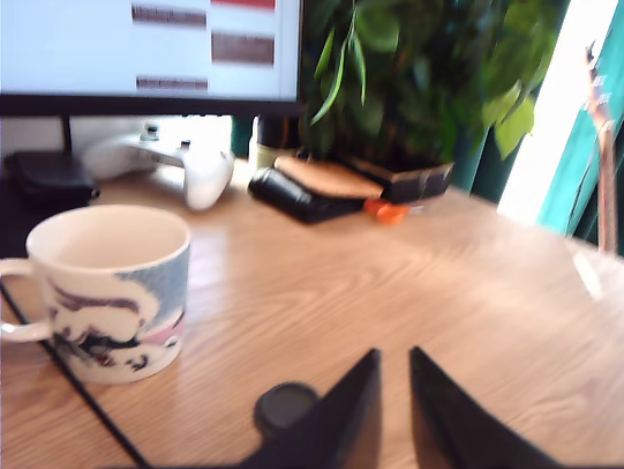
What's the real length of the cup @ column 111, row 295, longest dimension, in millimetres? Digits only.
111
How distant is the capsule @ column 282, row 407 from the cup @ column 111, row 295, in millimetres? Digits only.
108
